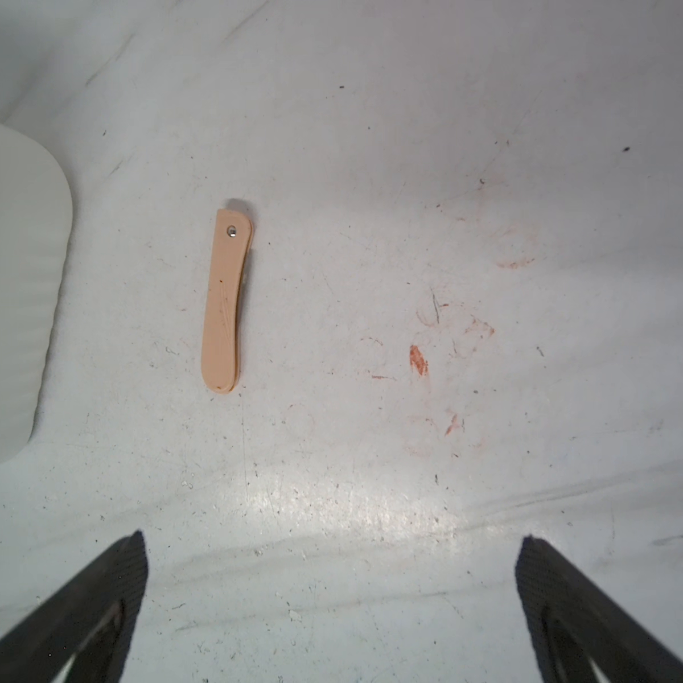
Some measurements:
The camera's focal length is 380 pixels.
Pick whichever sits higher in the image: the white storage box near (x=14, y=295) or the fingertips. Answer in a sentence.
In the image, the white storage box near (x=14, y=295) appears higher than the fingertips.
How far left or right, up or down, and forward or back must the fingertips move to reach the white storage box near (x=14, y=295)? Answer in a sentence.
It needs 0.189 m to the left, 0.009 m up and 0.151 m forward.
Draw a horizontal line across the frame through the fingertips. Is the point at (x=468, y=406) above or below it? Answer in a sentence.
In the frame, the point at (x=468, y=406) is above the fingertips.
